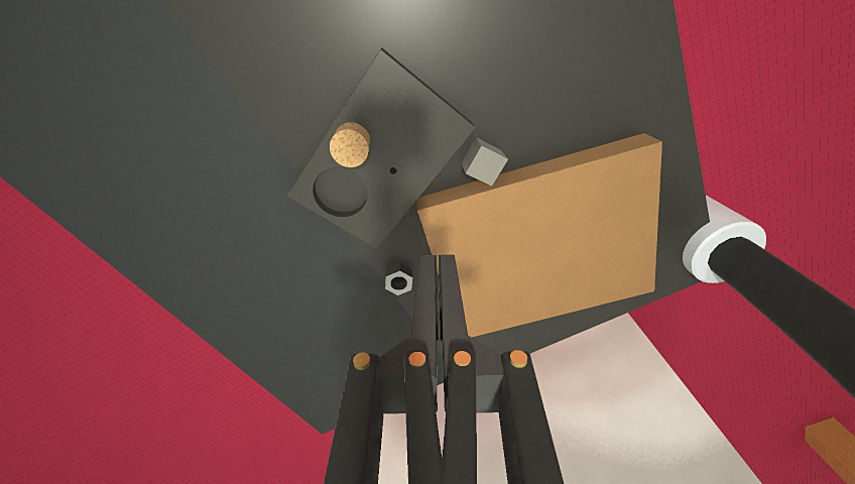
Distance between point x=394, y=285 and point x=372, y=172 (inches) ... 6
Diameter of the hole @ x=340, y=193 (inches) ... 2
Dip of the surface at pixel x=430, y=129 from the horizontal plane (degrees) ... 0
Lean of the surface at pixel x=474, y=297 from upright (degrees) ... 90
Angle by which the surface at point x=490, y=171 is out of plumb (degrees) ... 90
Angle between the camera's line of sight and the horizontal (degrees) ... 59
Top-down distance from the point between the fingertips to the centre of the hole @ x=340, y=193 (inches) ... 4
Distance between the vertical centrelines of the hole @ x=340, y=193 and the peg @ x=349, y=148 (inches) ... 2
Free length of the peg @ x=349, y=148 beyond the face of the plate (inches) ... 1
